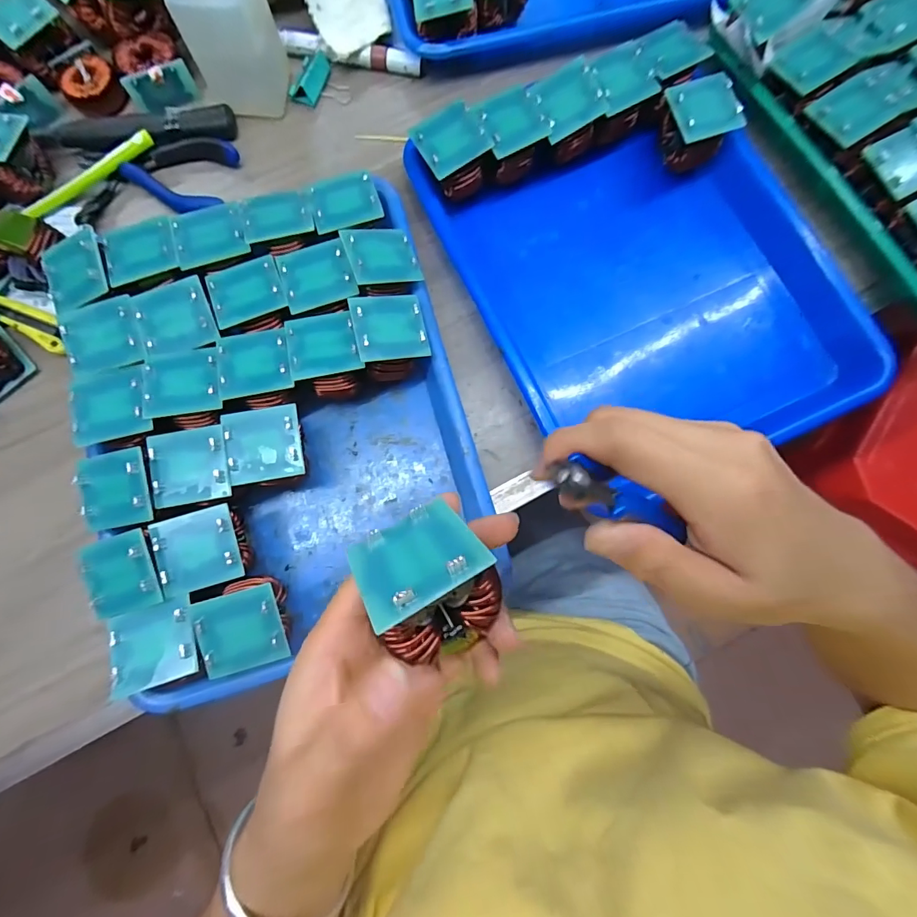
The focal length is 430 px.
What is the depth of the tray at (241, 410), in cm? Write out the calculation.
Opposite edges: (166, 216), (282, 678)
Actual size ~ 32.2 cm
Apparent size = sqrt((282 - 166)**2 + (678 - 216)**2) = 476 px
Distance from the camera = focal length * actual size / apparent size = 430 * 32.2 / 476 = 29.1 cm
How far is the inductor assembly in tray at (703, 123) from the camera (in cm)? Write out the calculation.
Opposite edges: (695, 78), (695, 170)
Actual size ~ 7.1 cm
Apparent size = 170 - 78 = 92 px
Distance from the camera = focal length * actual size / apparent size = 430 * 7.1 / 92 = 33.2 cm
